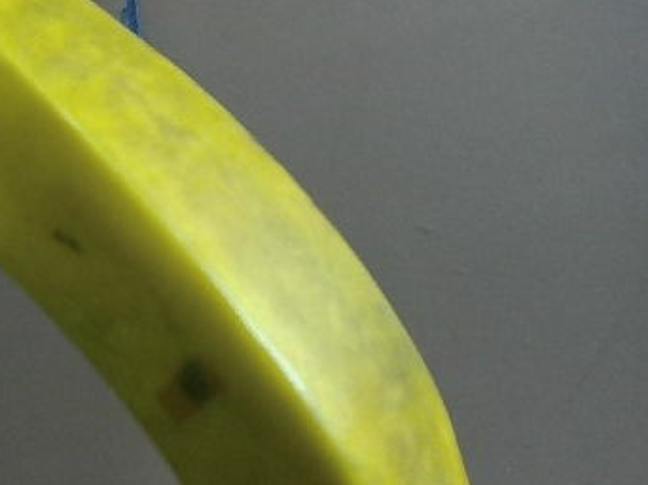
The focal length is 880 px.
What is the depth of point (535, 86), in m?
0.37
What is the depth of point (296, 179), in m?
0.37
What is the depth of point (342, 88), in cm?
37.4
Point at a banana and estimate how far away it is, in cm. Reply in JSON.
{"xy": [177, 254], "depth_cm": 9.9}
